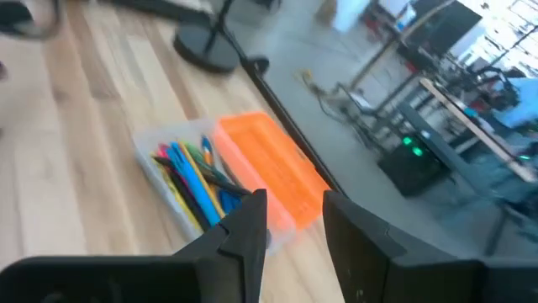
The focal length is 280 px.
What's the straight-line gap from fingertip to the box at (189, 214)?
Roughly 239 millimeters.

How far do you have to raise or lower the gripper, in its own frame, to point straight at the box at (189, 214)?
122 millimeters down.

